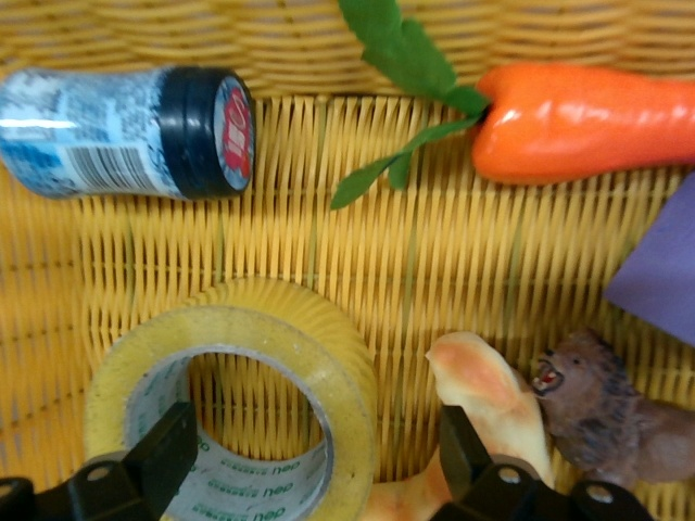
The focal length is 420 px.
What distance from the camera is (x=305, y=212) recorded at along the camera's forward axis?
187 mm

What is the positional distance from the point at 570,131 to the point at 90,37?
0.17 m

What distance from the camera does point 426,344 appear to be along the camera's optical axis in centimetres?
19.2

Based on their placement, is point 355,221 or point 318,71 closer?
point 318,71

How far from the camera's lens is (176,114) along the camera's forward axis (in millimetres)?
136

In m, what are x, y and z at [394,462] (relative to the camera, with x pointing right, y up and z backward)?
(0.021, -0.097, -0.202)

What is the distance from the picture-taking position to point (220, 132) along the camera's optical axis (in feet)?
0.47

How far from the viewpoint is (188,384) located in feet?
0.68

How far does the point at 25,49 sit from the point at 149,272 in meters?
0.10

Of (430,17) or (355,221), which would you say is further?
(355,221)

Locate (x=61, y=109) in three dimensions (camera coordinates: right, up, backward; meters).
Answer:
(-0.097, 0.052, -0.140)

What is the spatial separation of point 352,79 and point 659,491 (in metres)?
0.22

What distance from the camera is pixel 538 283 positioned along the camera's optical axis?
7.07 inches

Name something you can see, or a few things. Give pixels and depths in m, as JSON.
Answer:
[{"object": "jar", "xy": [119, 132], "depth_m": 0.138}]

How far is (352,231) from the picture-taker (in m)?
0.19

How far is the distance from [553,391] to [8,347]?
0.23 meters

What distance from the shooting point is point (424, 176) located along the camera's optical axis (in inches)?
6.97
